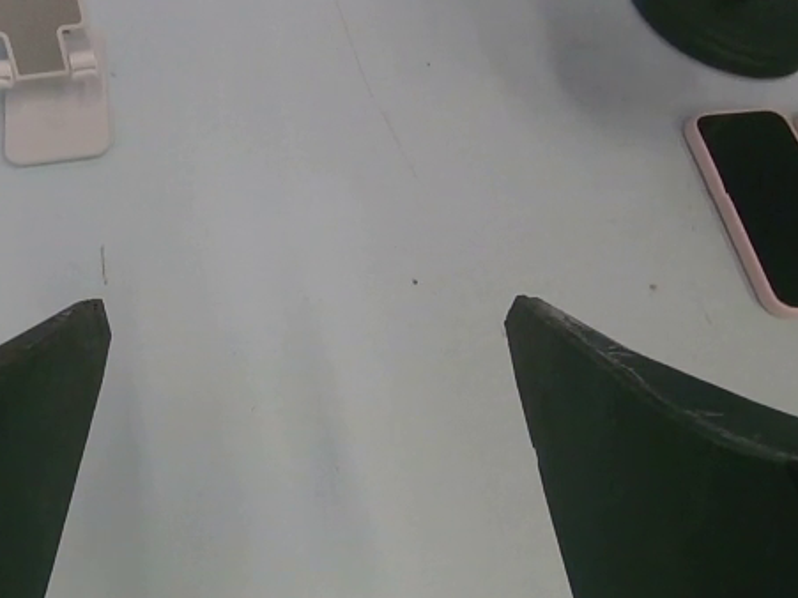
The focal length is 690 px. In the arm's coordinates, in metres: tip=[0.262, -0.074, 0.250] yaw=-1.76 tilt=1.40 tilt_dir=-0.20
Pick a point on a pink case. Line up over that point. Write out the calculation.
Pink case: pixel (717, 190)
Going straight down, the gripper lands at: (286, 488)
Offset right in the picture ~ 0.285 m
Offset up in the picture ~ 0.188 m
Picture right, in the arm's axes = (cos(yaw), sin(yaw)) = (cos(-1.76), sin(-1.76)) = (-0.188, -0.982)
Picture up, in the arm's axes = (-sin(yaw), cos(yaw)) = (0.982, -0.188)
Move = offset right * picture right + offset up * picture up = 0.285 * (-0.188, -0.982) + 0.188 * (0.982, -0.188) = (0.131, -0.315) m
Goal = tip + move = (0.262, -0.074) + (0.131, -0.315) = (0.393, -0.389) m
Length of the move = sqrt(0.131**2 + (-0.315)**2) = 0.341 m
Lined up before moving (within 0.02 m)? 0.341 >= 0.02, so no
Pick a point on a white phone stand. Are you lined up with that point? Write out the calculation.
White phone stand: pixel (71, 68)
Going straight down, the gripper lands at: (286, 488)
Offset right in the picture ~ -0.140 m
Offset up in the picture ~ 0.237 m
Picture right, in the arm's axes = (cos(yaw), sin(yaw)) = (cos(-1.76), sin(-1.76)) = (-0.188, -0.982)
Picture up, in the arm's axes = (-sin(yaw), cos(yaw)) = (0.982, -0.188)
Move = offset right * picture right + offset up * picture up = -0.140 * (-0.188, -0.982) + 0.237 * (0.982, -0.188) = (0.259, 0.093) m
Goal = tip + move = (0.262, -0.074) + (0.259, 0.093) = (0.521, 0.019) m
Length of the move = sqrt(0.259**2 + 0.093**2) = 0.275 m
Lined up (within 0.02 m)? 0.275 >= 0.02, so no
